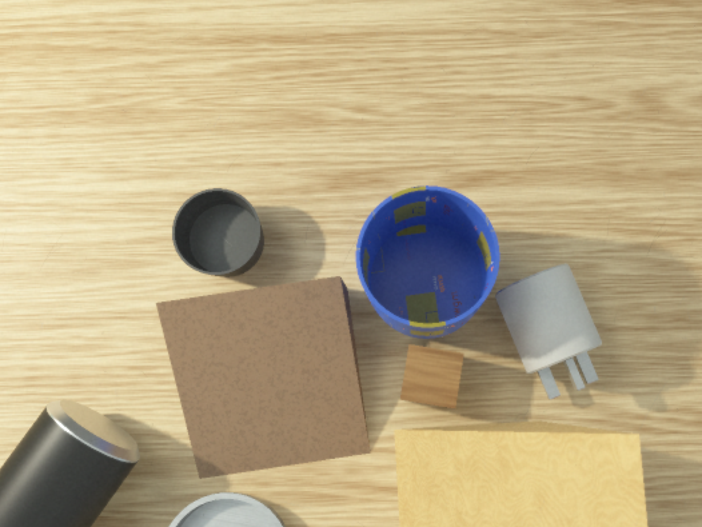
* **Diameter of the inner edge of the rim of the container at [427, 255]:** 63 mm
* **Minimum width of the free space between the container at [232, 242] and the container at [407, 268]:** 57 mm
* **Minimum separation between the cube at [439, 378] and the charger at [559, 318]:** 28 mm
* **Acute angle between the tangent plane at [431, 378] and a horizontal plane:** 0 deg
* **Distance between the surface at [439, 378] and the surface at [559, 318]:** 68 mm
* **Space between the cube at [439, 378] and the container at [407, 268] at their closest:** 5 mm
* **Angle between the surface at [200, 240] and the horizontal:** 0 deg
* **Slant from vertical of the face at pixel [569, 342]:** 87 deg
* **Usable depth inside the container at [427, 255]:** 69 mm
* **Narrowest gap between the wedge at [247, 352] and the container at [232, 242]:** 13 mm
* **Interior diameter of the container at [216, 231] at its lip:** 44 mm
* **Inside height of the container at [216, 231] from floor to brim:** 20 mm
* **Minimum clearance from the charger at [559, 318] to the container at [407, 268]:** 5 mm
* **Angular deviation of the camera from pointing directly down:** 11 deg
